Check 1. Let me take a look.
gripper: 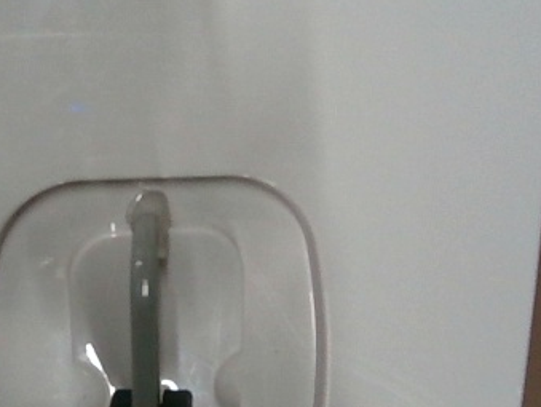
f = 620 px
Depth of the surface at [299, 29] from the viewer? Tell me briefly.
Somewhere near 21.0 cm.
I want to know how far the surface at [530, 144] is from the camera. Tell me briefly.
Approximately 23.2 cm.
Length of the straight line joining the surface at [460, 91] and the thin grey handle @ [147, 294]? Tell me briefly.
12.9 cm
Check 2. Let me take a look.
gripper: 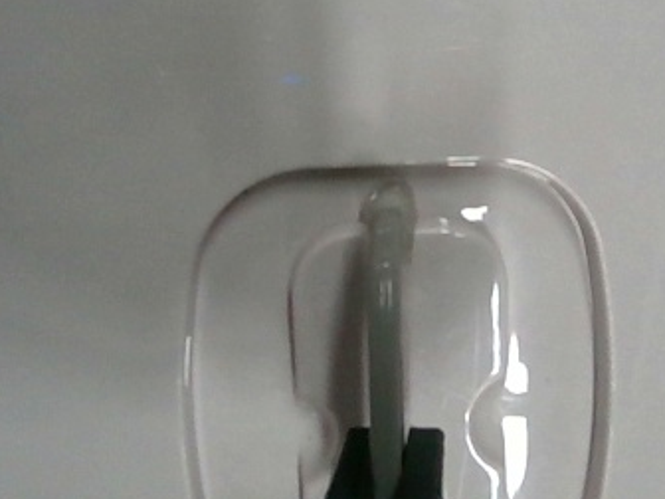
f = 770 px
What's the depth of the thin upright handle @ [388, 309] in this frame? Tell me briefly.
I'd say 18.6 cm.
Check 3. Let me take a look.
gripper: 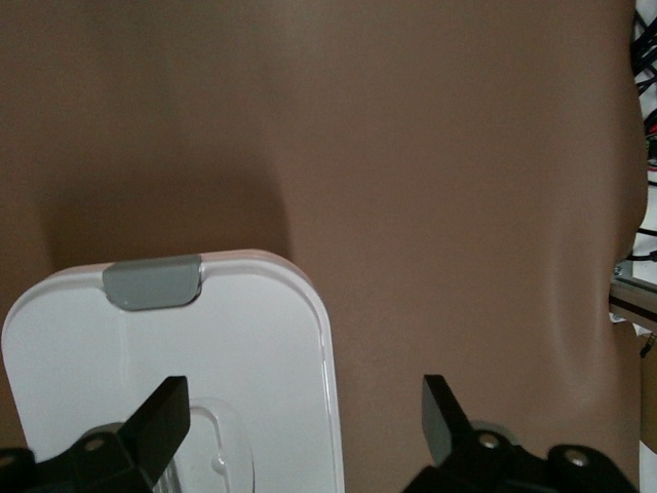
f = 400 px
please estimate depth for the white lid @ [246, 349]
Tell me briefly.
Estimated at 28.0 cm.
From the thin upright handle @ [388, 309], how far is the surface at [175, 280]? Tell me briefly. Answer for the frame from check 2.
approx 6.9 cm
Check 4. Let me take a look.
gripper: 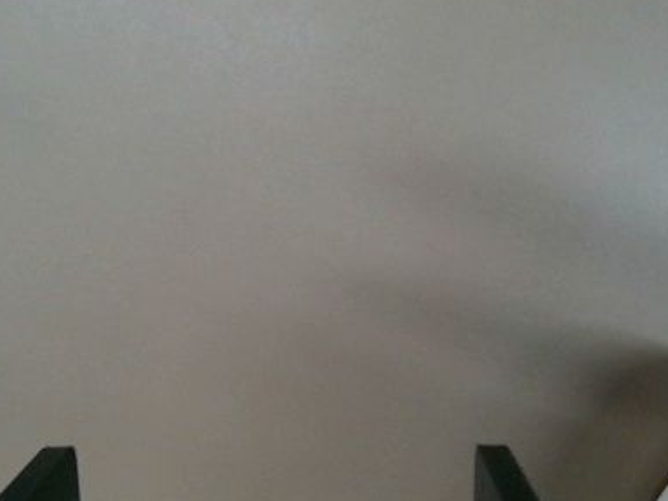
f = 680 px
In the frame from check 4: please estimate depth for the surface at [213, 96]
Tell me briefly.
49.7 cm from the camera.
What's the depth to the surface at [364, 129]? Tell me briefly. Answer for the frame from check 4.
The camera is 50.4 cm from the surface at [364, 129].
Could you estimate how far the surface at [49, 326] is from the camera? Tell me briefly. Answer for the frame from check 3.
I'd say 27.2 cm.
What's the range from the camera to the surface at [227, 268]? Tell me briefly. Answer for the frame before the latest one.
It's 27.3 cm away.
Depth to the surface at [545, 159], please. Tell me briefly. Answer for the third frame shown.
Close to 43.6 cm.
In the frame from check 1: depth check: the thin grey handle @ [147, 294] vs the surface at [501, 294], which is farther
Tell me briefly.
It would be the surface at [501, 294].
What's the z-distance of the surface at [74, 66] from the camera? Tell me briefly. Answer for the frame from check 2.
21.1 cm or so.
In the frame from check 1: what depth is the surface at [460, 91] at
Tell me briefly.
Maybe 22.4 cm.
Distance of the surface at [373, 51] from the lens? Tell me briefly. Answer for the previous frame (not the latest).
The depth is 39.2 cm.
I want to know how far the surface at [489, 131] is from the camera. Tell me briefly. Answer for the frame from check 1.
Close to 22.9 cm.
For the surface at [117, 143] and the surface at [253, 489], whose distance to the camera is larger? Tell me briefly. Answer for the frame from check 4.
The surface at [253, 489], it's more distant.
